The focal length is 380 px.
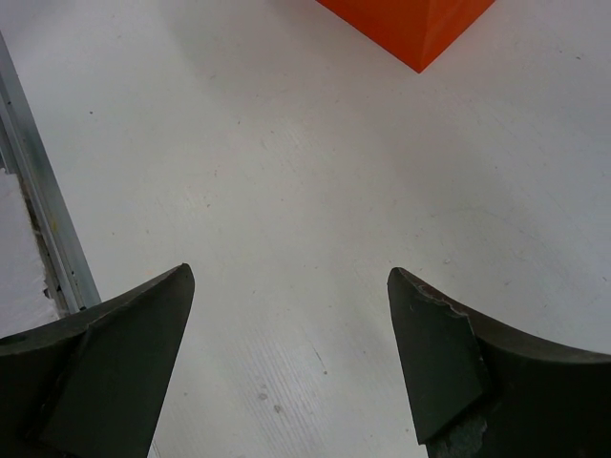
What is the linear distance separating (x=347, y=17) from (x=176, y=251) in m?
0.286

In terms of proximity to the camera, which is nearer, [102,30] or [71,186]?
[71,186]

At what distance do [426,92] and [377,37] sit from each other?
74 millimetres

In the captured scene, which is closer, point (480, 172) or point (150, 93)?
point (480, 172)

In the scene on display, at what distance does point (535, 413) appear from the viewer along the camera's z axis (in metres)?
0.058

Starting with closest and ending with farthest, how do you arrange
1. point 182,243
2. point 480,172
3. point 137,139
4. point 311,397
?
point 311,397 → point 480,172 → point 182,243 → point 137,139

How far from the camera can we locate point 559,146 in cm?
30.7

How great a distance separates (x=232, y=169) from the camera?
0.361 meters

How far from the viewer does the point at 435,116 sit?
33.5cm

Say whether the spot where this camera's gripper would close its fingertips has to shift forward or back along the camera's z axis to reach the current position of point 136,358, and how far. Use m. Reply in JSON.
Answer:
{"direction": "back", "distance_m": 0.050}

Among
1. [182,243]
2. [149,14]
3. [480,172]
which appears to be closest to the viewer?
[480,172]

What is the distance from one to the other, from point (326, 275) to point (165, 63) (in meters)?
0.299

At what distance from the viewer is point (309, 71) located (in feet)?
1.223

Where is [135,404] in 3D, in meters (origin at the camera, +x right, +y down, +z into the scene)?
(-0.046, 0.045, 0.099)

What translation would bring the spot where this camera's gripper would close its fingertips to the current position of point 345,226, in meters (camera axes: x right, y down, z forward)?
(0.040, -0.024, 0.176)

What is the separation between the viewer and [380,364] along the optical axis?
0.291 metres

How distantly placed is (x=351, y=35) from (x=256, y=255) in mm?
240

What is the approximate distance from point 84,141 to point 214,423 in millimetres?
323

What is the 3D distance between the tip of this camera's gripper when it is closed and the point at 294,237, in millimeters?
183

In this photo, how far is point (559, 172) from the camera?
0.302m

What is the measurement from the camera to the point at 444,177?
31.9 cm

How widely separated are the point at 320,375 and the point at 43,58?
1.610 ft

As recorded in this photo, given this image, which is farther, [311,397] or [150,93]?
[150,93]

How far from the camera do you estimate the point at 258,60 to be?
0.389 meters

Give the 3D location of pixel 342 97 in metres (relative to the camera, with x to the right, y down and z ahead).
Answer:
(0.035, -0.131, 0.358)

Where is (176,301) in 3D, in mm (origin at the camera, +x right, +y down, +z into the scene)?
(-45, 24, 130)

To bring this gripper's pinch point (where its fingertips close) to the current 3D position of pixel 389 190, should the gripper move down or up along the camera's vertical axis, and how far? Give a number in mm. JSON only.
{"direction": "up", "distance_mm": 55}
